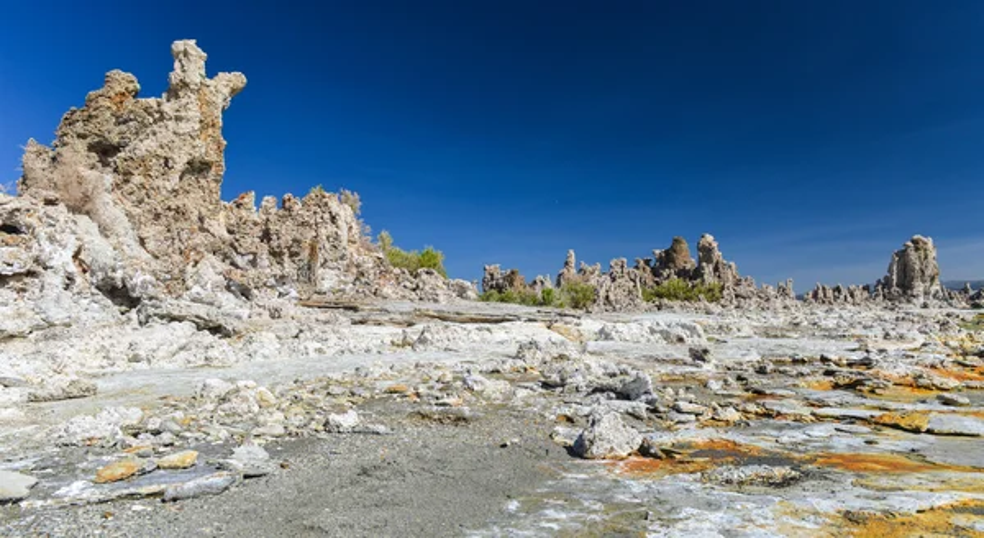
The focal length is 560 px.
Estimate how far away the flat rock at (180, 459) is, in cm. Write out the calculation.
Opposite edges: (156, 465), (199, 455)
Actual span ≈ 38.6 cm
Span in the image = sqrt((199 - 156)^2 + (465 - 455)^2) = 44 px
Distance from the camera = focal length * actual span / span in the image = 560 * 38.6 / 44 = 491.3 cm
